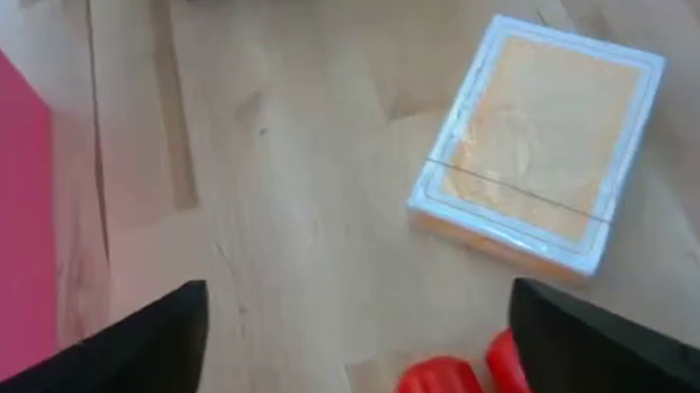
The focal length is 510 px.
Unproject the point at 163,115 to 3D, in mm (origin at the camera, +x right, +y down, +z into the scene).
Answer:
(-88, -38, 236)

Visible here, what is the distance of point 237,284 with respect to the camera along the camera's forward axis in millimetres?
199

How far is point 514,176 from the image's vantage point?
18.5 centimetres

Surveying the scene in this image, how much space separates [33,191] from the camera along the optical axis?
8.26 inches

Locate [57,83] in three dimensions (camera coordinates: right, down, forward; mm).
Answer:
(-151, -58, 251)

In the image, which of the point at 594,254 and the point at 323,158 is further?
the point at 323,158

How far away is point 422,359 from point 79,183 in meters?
0.170

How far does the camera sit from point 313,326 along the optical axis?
189mm

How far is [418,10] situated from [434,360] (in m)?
0.160

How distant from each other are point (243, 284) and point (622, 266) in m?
0.140

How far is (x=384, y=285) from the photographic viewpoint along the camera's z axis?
19.2cm

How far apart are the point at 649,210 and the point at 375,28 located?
137mm

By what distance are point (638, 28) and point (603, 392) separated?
19.4 centimetres

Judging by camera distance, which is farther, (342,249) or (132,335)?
(342,249)

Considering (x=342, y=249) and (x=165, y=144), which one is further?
(x=165, y=144)

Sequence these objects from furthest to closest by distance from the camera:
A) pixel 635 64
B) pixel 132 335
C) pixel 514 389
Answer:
1. pixel 635 64
2. pixel 514 389
3. pixel 132 335

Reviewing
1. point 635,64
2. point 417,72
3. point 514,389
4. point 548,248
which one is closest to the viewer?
point 514,389

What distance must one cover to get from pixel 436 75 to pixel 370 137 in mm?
40

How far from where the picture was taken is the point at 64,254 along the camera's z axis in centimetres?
21.3

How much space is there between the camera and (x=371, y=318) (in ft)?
0.617

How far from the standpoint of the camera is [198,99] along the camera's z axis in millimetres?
236

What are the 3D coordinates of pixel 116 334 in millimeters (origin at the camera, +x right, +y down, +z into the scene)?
(-36, 21, 75)

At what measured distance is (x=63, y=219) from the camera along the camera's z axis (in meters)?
0.220
